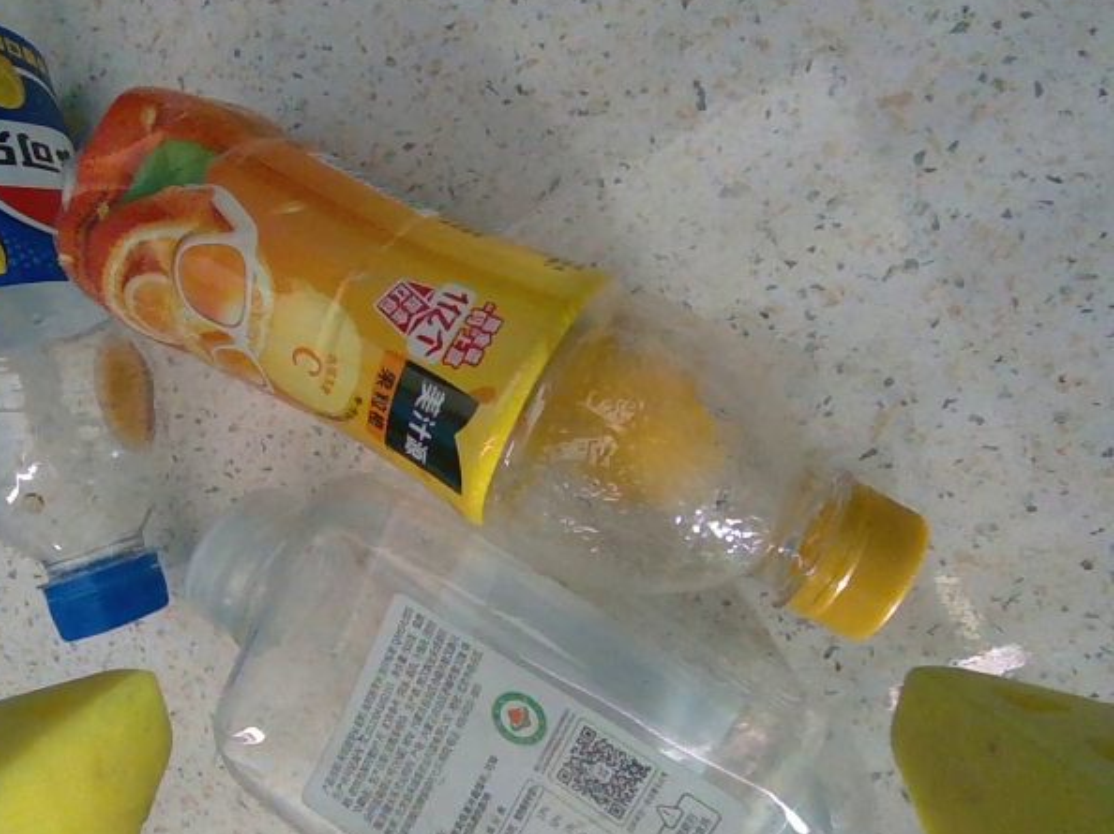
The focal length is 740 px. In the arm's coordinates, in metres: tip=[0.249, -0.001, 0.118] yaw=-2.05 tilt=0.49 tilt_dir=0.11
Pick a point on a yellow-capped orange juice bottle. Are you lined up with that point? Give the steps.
Yellow-capped orange juice bottle: pixel (477, 407)
Spot straight below the gripper: (615, 579)
Error right in the image ~ -0.022 m
Error up in the image ~ 0.037 m
Image right, in the arm's axes = (cos(yaw), sin(yaw)) = (cos(-2.05), sin(-2.05)) = (-0.461, -0.887)
Image up, in the arm's axes = (-sin(yaw), cos(yaw)) = (0.887, -0.461)
Move = error right * image right + error up * image up = -0.022 * (-0.461, -0.887) + 0.037 * (0.887, -0.461) = (0.043, 0.002) m
Goal = tip + move = (0.249, -0.001) + (0.043, 0.002) = (0.292, 0.001) m
Length of the move = sqrt(0.043**2 + 0.002**2) = 0.043 m
Lined up (within 0.02 m)? 0.043 >= 0.02, so no
